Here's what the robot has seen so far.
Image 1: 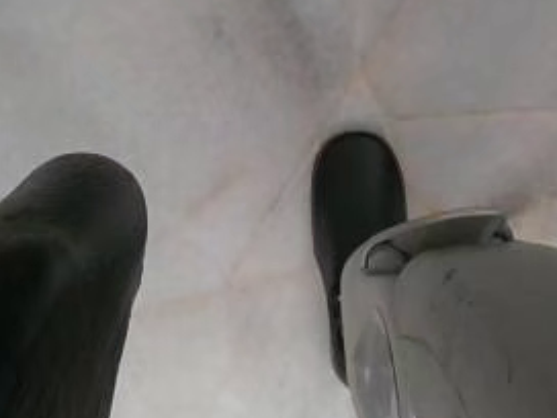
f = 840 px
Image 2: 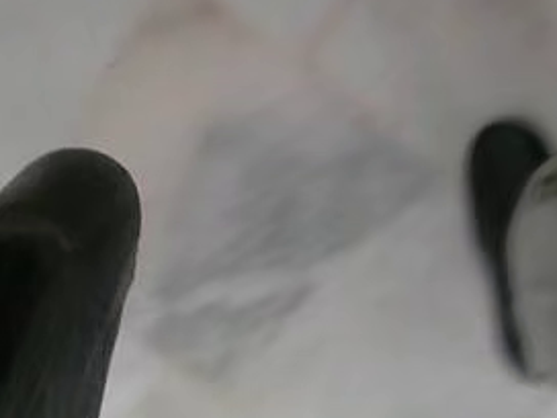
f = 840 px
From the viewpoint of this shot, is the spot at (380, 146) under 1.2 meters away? yep
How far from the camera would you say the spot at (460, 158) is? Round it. 0.60 meters
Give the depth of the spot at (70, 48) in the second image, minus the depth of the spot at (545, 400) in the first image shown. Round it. 0.48 meters
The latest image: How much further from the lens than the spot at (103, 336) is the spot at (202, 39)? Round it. 0.52 meters
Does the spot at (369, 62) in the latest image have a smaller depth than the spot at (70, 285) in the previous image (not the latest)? nope
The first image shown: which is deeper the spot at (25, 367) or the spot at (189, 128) the spot at (189, 128)
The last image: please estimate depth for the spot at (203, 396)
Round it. 0.65 meters
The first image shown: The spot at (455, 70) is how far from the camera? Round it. 0.58 meters
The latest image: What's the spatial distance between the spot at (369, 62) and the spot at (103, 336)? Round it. 0.53 meters
